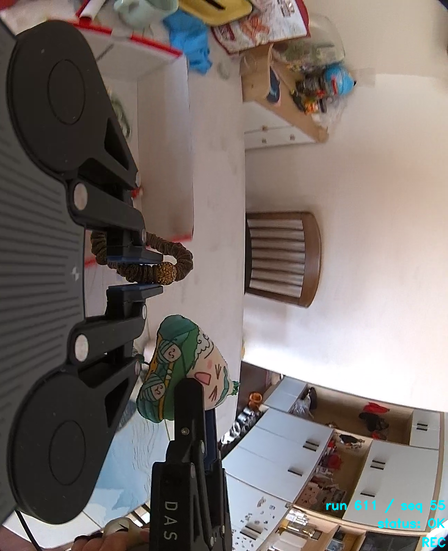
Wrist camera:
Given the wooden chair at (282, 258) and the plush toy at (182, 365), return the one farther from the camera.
the wooden chair
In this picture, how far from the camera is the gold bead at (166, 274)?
about 149 millimetres
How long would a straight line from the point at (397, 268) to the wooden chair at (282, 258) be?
about 577 millimetres
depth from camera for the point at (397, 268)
about 958 millimetres
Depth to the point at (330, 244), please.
about 1141 millimetres
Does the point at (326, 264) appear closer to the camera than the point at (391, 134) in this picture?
no
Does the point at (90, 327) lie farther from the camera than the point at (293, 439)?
no
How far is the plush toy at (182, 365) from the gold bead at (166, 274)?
about 58 millimetres
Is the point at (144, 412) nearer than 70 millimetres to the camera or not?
no
